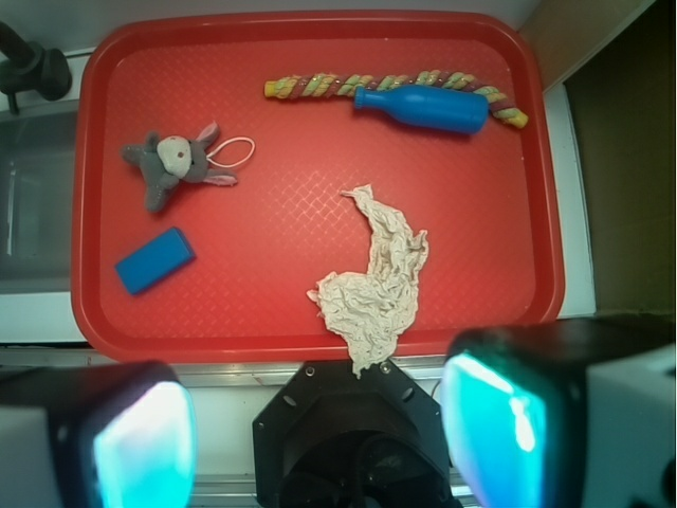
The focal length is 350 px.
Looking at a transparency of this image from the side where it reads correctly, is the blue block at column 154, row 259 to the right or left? left
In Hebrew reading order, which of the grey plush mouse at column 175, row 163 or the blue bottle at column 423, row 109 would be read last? the grey plush mouse
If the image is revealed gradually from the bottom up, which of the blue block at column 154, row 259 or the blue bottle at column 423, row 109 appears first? the blue block
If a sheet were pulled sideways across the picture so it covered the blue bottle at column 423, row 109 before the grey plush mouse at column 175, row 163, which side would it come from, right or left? right
